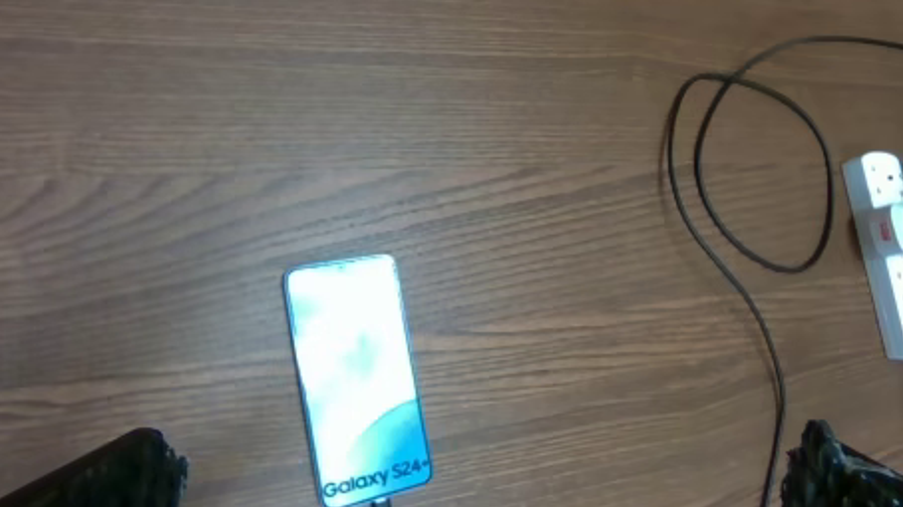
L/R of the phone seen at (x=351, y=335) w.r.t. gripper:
Left.
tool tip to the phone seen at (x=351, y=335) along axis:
11.3 in.
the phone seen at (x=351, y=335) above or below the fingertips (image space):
Above.
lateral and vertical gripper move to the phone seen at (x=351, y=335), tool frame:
3.7 in to the left, then 6.9 in down.
